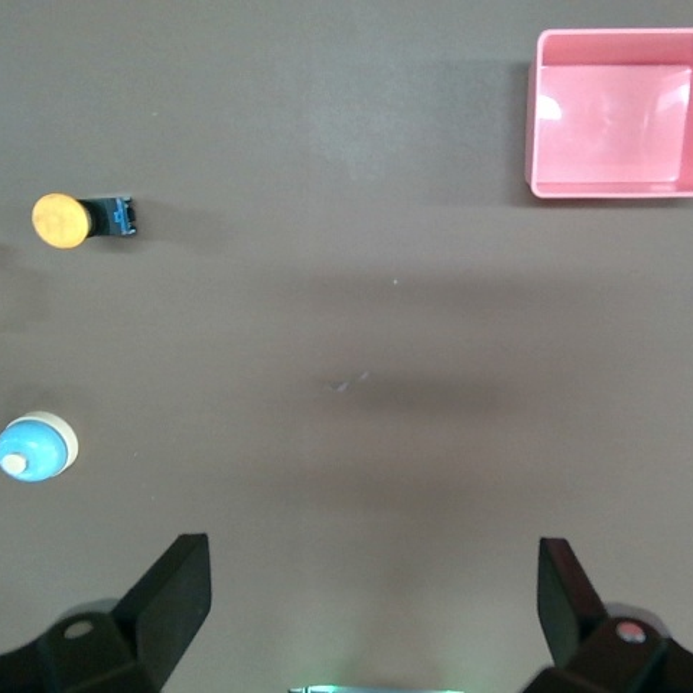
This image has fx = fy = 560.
**To turn away from the pink box near <635, 109>, should the wrist camera pan left or right?
A) right B) left**
B

**Compared with the right side of the image, does the left side show more or less of the yellow button near <61, 220>?
A) less B) more**
B

